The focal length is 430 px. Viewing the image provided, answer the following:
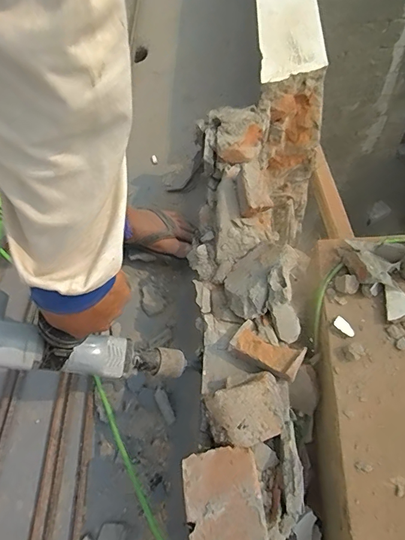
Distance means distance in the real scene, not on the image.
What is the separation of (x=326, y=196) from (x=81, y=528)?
1274 millimetres

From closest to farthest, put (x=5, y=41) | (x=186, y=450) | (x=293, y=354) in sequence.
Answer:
(x=5, y=41)
(x=293, y=354)
(x=186, y=450)

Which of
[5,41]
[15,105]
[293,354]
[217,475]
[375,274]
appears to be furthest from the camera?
[375,274]

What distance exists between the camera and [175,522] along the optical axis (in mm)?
643

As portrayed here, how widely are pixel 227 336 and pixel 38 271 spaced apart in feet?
1.172

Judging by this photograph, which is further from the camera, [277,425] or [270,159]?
[270,159]

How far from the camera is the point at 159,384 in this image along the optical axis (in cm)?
74.6

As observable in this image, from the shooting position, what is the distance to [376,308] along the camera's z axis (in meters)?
0.876

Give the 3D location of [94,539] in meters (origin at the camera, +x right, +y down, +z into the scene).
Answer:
(-0.164, 0.408, 0.646)

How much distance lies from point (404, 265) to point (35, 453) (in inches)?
30.43

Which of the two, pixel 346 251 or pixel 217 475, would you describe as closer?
pixel 217 475

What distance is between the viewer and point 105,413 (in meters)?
0.721

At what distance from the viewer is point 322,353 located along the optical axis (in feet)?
2.887

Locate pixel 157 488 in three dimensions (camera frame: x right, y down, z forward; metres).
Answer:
(-0.070, 0.346, 0.674)

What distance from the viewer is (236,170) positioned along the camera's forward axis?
788 millimetres

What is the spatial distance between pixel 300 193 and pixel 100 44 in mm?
916

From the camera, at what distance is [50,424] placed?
2.417 feet

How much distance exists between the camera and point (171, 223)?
83.9cm

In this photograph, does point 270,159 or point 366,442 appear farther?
point 270,159

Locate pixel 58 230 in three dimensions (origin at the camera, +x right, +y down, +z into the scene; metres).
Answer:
(-0.109, -0.030, 0.322)

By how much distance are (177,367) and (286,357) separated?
0.526ft

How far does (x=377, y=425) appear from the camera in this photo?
2.531ft

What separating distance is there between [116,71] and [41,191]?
10.2 centimetres
